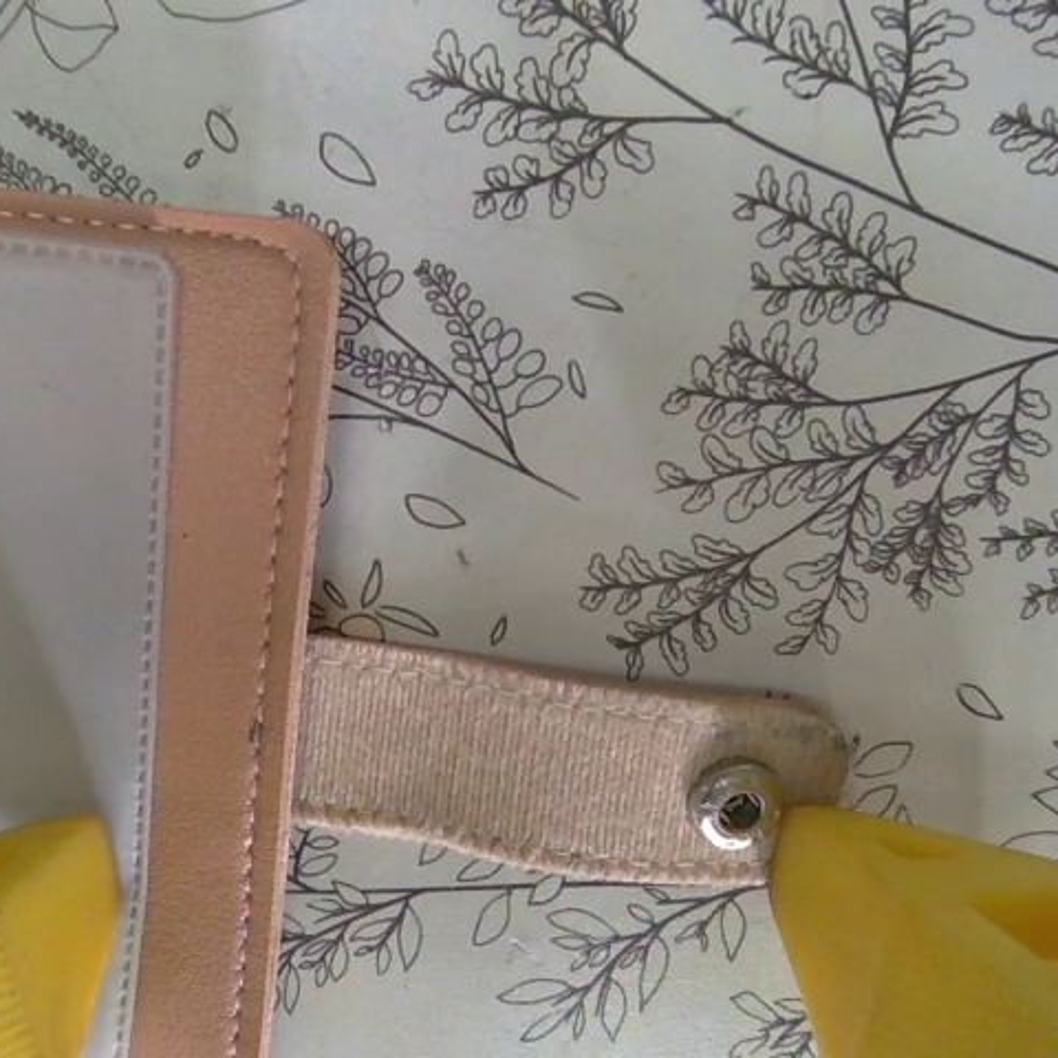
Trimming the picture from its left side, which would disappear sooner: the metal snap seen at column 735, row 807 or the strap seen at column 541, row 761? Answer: The strap
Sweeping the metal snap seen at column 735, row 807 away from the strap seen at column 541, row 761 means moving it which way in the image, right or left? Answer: Right
